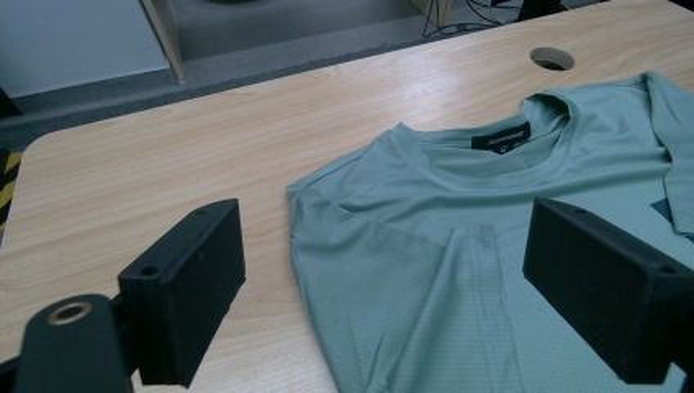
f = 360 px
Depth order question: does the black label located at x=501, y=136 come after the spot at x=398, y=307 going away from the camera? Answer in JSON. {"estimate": true}
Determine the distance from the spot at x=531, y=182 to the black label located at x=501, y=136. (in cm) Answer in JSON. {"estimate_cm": 4.6}
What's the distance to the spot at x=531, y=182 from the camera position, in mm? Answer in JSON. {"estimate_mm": 291}
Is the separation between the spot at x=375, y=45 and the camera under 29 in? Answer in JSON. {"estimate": false}
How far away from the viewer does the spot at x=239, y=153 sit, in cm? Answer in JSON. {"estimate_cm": 31.9}
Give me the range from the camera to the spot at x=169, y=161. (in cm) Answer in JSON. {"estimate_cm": 31.3}
